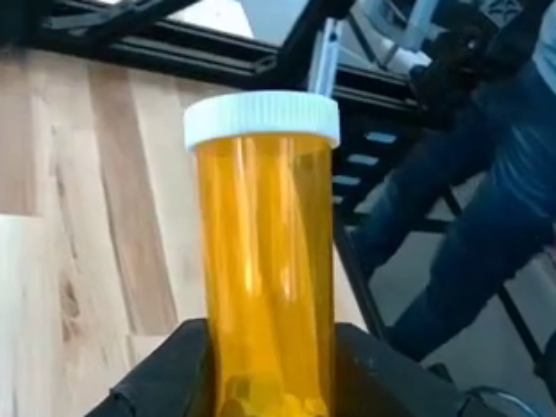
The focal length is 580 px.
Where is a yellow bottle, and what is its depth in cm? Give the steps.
Position in the image: (261, 136)
Endpoints: (208, 289), (329, 289)
Size in pixels = 329 - 208 = 121 px
Real size ≈ 2.0 cm
Distance from the camera = focal length · real size / size in pixels = 580 · 2.0 / 121 = 9.6 cm
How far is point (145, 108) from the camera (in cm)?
56.9
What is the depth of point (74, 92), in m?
0.539
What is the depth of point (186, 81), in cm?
61.9
